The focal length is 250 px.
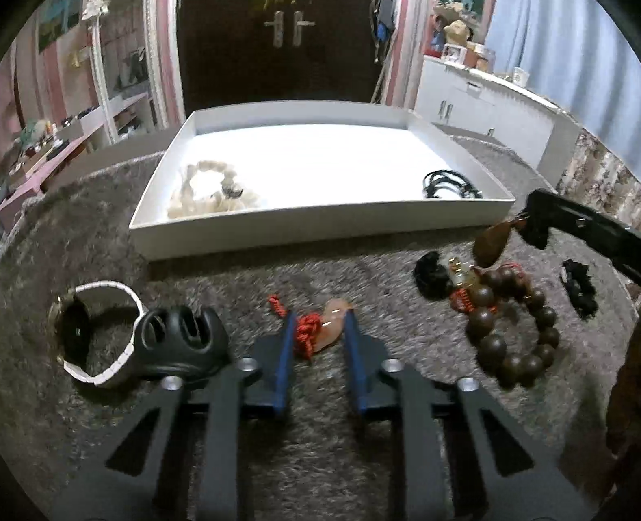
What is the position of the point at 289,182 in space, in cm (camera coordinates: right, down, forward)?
(-2.8, -7.1, 22.0)

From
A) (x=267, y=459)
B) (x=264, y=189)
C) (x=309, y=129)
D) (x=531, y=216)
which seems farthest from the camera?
(x=309, y=129)

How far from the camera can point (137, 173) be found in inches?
8.93

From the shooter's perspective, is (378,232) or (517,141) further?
(517,141)

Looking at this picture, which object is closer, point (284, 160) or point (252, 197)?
point (252, 197)

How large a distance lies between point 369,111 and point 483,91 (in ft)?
3.421

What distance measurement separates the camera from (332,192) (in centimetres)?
21.5

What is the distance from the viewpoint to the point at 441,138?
0.929ft

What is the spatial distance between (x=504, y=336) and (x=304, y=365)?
13.8cm

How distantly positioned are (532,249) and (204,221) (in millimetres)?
304

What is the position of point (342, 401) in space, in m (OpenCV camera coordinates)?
(0.011, 0.070, 0.109)

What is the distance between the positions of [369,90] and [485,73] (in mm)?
976

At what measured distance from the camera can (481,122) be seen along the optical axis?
2.948 ft

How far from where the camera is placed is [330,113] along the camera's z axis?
32.1cm

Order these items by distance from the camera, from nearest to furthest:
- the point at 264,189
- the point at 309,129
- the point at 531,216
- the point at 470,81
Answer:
the point at 531,216 < the point at 264,189 < the point at 309,129 < the point at 470,81

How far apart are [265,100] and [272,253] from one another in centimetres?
175.4

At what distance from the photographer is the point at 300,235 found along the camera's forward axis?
0.166 metres

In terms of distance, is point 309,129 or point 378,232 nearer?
point 378,232

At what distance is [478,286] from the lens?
144 millimetres

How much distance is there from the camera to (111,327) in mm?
115

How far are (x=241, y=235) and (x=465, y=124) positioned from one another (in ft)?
4.499

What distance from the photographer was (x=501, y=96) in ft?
2.373

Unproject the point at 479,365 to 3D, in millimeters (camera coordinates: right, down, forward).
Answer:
(99, 65, 123)
